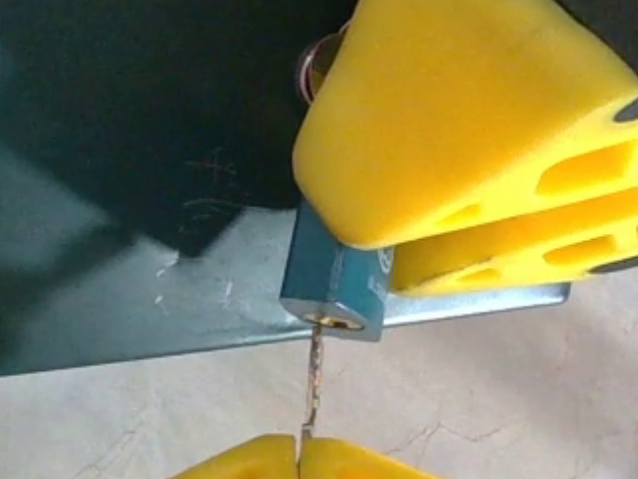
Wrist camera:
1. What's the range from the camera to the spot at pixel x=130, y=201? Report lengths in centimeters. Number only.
10.0
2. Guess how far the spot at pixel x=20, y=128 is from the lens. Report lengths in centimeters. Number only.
8.9
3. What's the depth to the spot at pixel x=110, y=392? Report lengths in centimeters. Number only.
19.8
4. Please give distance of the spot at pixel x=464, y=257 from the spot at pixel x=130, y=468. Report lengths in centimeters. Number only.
12.3
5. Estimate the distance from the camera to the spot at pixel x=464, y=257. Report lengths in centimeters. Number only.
9.8
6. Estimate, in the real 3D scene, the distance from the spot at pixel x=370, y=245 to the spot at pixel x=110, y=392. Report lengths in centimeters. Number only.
12.8
